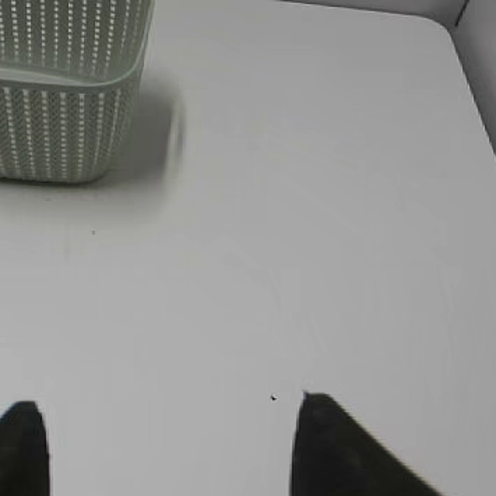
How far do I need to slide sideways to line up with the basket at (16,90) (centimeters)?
I'd say 8.5 centimeters to the left.
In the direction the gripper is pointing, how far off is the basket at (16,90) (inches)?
Approximately 12.4 inches.
